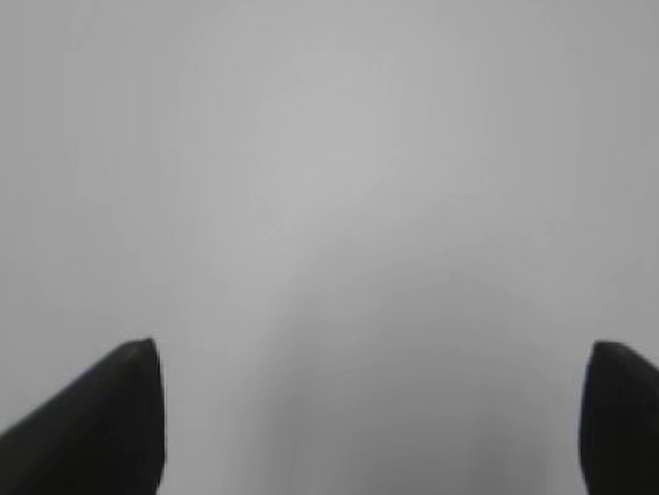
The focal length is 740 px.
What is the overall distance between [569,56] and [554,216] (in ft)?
0.220

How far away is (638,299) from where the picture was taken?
0.284 meters

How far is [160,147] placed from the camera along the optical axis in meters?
0.305

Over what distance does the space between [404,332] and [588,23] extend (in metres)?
0.148

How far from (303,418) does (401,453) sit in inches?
1.54

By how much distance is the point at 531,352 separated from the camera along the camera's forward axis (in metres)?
0.284

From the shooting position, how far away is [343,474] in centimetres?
28.3

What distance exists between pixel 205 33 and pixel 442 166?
0.114m

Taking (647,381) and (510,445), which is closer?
(647,381)

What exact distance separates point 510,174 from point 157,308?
5.90 inches

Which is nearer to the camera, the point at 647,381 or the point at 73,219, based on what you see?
the point at 647,381

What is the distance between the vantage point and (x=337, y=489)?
0.283 m

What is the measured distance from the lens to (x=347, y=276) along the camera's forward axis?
293 mm

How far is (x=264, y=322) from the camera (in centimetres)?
29.3

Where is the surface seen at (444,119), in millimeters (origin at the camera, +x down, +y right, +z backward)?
(-52, 47, -298)

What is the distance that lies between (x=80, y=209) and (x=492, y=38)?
18.2 cm

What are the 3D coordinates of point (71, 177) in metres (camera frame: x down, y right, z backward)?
(-0.029, -0.105, -0.306)

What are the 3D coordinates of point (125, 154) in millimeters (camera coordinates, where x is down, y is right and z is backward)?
(-38, -83, -305)

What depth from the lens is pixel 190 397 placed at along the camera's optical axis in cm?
29.2

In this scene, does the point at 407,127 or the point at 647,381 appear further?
the point at 407,127

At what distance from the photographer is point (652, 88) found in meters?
0.293
